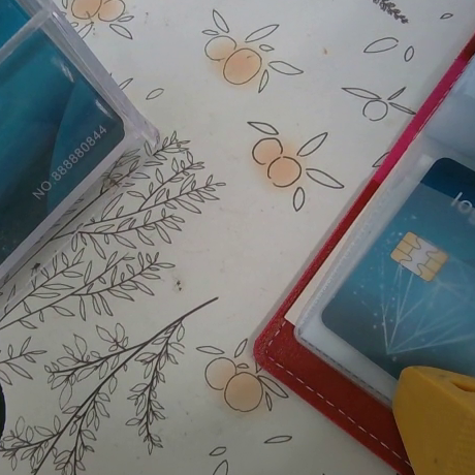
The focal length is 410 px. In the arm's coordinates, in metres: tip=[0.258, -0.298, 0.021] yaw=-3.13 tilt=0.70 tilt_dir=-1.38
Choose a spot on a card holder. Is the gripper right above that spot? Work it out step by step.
Card holder: pixel (348, 388)
Spot straight below the gripper: (205, 383)
Gap right in the picture ≈ 0.036 m
Gap up in the picture ≈ -0.001 m
Picture right, in the arm's axes = (cos(yaw), sin(yaw)) = (cos(-3.13), sin(-3.13)) = (-1.000, -0.012)
Picture up, in the arm's axes = (-sin(yaw), cos(yaw)) = (0.012, -1.000)
Move = gap right × picture right + gap up × picture up = 0.036 × (-1.000, -0.012) + (-0.001) × (0.012, -1.000) = (-0.036, 0.001) m
New position = tip + move = (0.258, -0.298) + (-0.036, 0.001) = (0.222, -0.297) m
Distance to move = √((-0.036)² + 0.001²) = 0.036 m
Lined up (within 0.02 m)? 0.036 ≥ 0.02, so no
